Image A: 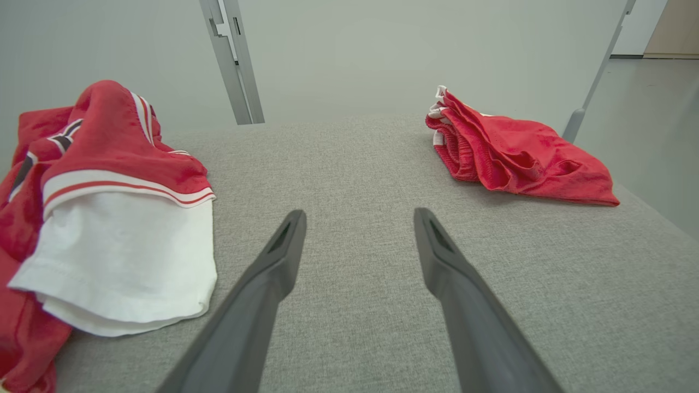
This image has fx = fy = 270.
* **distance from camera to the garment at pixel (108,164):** 185 mm
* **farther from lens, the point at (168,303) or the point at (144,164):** The point at (144,164)
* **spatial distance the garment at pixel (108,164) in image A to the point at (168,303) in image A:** 106 mm
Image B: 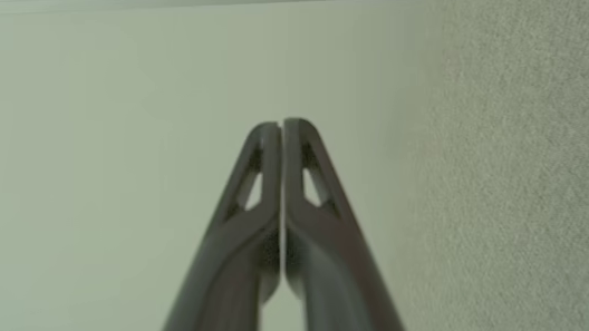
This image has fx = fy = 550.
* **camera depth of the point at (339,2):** 745 mm
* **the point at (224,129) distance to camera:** 873 mm
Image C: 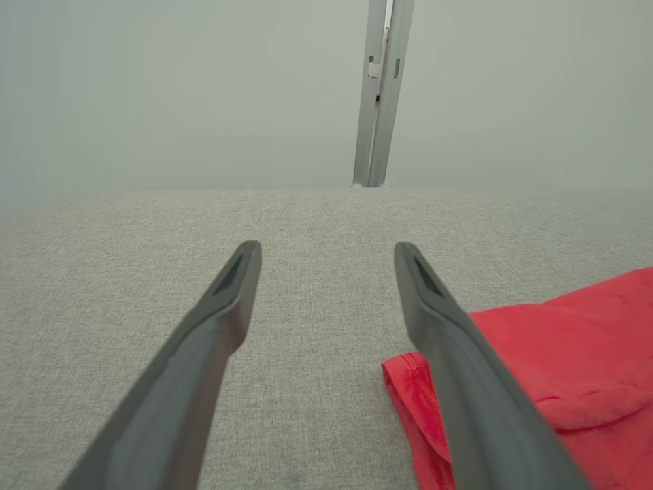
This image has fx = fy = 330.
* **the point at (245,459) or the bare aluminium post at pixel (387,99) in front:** The point at (245,459)
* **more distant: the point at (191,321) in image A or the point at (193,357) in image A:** The point at (191,321) in image A
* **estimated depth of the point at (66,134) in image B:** 861 mm
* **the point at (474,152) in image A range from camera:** 257 mm
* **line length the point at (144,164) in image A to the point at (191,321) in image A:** 130 mm
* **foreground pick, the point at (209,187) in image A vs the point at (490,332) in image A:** The point at (490,332) in image A
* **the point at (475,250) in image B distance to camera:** 329 mm
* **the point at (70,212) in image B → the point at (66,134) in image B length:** 175 mm
